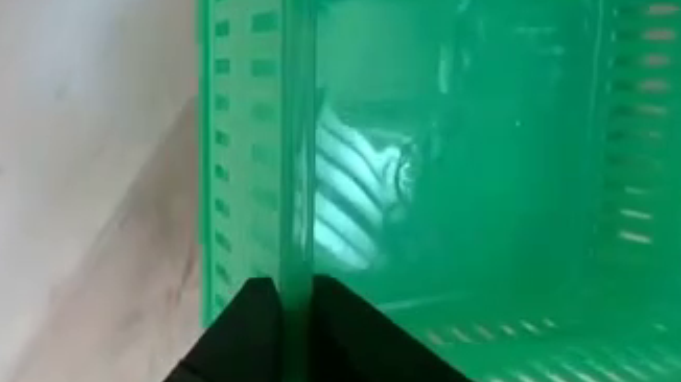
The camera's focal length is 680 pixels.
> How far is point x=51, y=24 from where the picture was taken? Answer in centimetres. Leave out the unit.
18.6
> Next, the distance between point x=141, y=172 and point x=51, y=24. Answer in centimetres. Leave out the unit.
5.1
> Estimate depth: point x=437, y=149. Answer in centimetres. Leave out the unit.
19.5
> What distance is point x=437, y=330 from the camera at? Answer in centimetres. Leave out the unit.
19.1
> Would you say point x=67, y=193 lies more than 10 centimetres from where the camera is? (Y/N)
Y
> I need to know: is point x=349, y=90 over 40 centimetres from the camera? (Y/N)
N
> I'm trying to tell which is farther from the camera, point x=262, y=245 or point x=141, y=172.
point x=141, y=172
